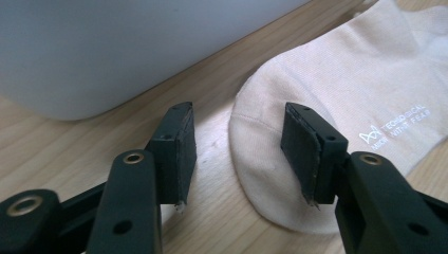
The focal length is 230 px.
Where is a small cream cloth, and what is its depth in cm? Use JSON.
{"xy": [366, 74], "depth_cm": 14.2}
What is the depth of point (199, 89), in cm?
12.6
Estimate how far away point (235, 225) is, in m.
0.098
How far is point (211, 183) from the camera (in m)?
0.105
